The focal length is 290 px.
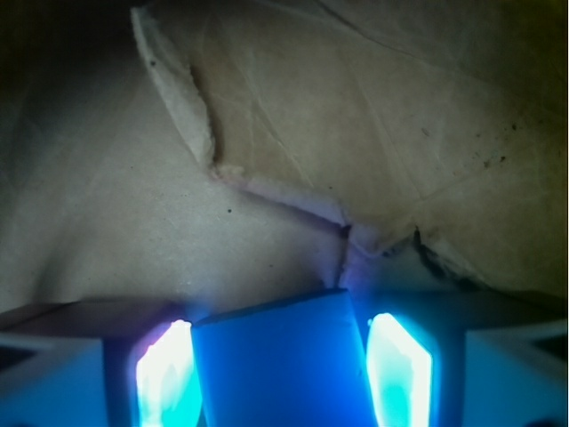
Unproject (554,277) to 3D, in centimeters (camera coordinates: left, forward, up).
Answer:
(-6.9, 6.4, -1.4)

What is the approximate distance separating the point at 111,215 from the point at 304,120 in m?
0.048

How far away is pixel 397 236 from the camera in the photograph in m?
0.063

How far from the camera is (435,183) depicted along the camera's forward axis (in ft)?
0.222

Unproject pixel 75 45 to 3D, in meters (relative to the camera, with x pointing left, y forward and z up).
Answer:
(0.047, 0.066, 0.042)

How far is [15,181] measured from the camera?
6.2 centimetres

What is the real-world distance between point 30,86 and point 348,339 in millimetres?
92

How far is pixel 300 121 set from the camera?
66 mm

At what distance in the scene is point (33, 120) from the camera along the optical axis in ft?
0.210

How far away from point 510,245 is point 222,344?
0.069m

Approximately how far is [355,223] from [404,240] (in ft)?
0.038

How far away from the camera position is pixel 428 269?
65 mm

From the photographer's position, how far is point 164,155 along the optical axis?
67 mm

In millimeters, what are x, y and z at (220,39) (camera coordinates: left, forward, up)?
(12, 67, 42)

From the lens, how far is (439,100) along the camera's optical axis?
0.072m

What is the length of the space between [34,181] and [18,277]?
0.022 metres

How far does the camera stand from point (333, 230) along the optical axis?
0.066m
